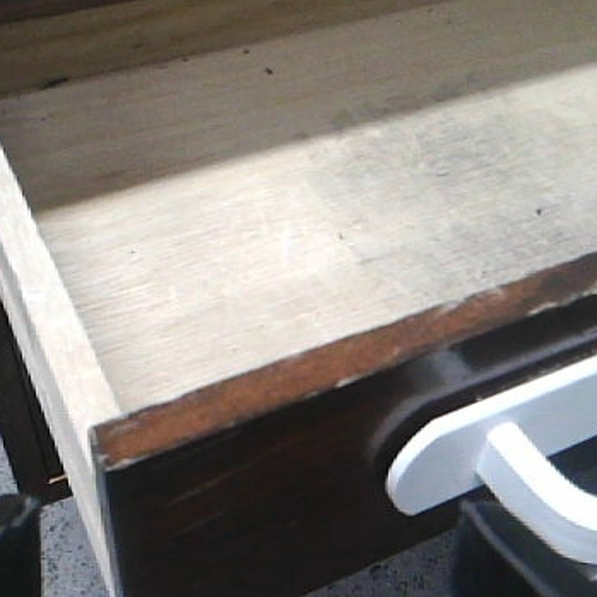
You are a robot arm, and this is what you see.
the white handle at x=585, y=527 offset from the gripper tips along pointing direction - 0.035 meters
forward distance from fingertips along the approach axis to the drawer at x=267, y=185 - 0.198 meters
the white handle at x=585, y=527 sideways distance from gripper - 0.063 meters to the right
the drawer height off gripper centerline, wrist view - 0.011 meters up
the drawer lateral position vs fingertips - 0.009 meters to the right
